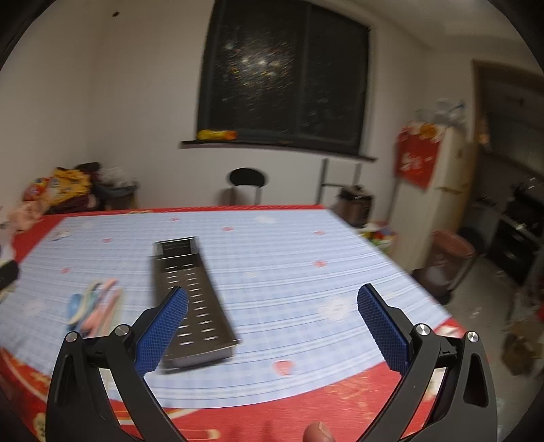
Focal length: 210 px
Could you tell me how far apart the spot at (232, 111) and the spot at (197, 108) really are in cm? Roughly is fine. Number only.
27
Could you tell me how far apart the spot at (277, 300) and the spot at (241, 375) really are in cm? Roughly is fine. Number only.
16
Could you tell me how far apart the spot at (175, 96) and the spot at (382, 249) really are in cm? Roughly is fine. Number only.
206
